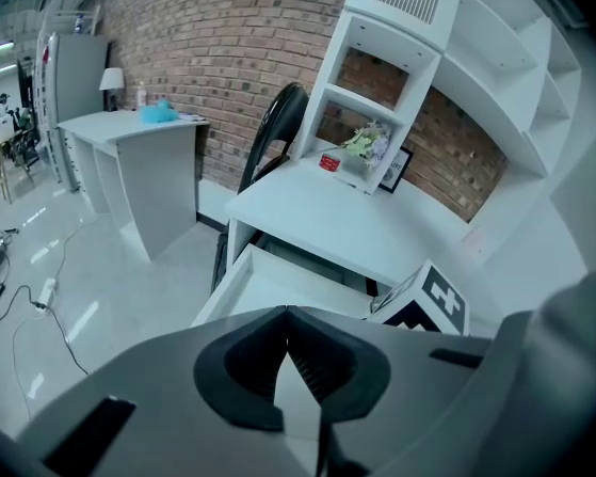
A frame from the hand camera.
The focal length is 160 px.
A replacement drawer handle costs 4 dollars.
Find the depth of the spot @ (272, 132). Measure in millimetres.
290 millimetres

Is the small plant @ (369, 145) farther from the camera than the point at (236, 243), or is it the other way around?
the small plant @ (369, 145)

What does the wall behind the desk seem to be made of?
Brick

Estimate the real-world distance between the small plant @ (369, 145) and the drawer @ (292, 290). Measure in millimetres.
481 millimetres

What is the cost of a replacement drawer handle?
4 dollars

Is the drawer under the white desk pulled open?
Yes, it's open.

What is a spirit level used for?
It is used to check whether a surface is perfectly horizontal or vertical.

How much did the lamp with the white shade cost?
I can't tell the lamp's price from what I see.

